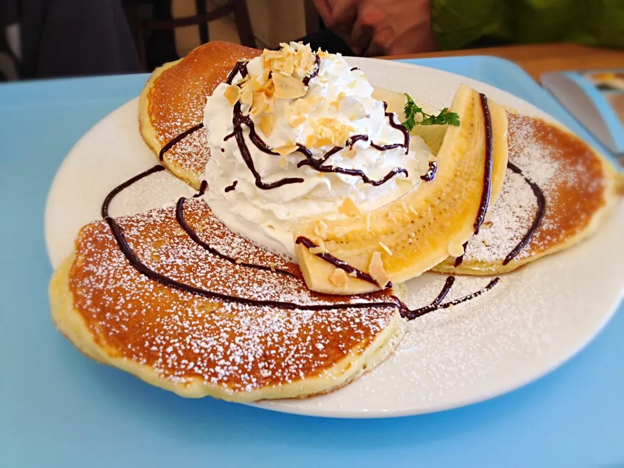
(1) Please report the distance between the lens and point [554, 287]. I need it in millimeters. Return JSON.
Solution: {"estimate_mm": 302}
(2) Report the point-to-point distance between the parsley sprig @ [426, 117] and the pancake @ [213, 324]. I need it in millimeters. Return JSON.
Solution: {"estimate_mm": 162}
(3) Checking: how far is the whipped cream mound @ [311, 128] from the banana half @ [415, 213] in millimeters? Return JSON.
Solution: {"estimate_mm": 52}
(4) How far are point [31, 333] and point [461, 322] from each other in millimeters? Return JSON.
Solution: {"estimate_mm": 155}
